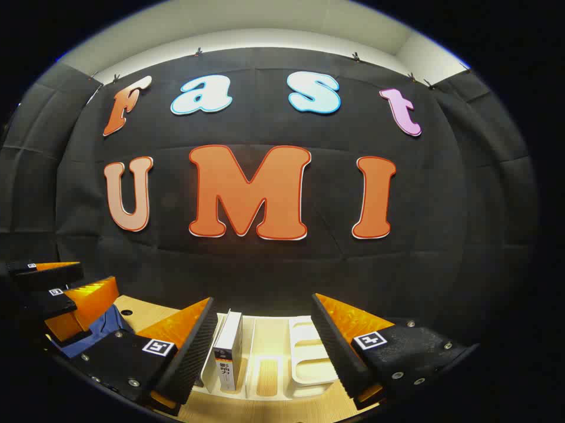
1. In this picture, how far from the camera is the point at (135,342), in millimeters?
about 49 mm
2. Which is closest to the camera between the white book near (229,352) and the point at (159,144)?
the white book near (229,352)
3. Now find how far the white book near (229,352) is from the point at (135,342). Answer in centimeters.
about 24.1 cm
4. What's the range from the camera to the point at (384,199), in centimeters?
about 57.2 cm
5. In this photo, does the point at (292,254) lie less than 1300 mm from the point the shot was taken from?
yes
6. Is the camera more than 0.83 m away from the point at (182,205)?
no
